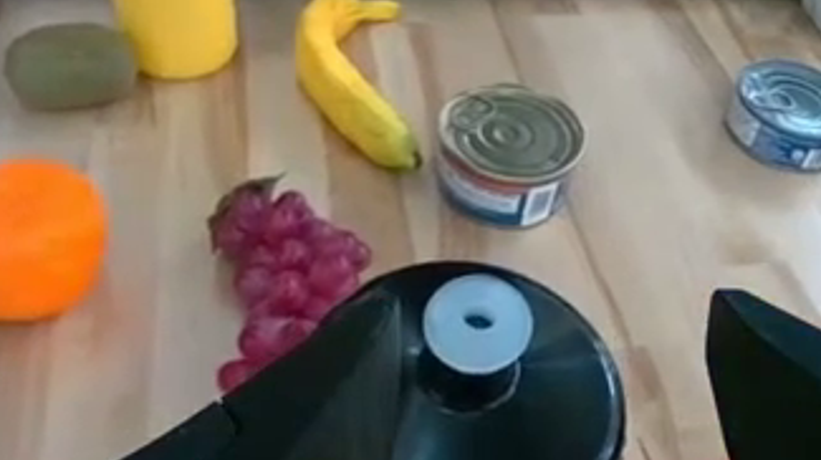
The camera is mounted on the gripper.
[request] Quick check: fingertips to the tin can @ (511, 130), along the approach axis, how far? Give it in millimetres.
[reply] 365 millimetres.
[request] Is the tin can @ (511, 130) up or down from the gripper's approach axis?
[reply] Down.
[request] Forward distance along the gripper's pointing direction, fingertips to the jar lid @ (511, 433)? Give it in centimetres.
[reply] 2.8 centimetres.
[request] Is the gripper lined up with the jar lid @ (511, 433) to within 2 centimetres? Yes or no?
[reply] No.
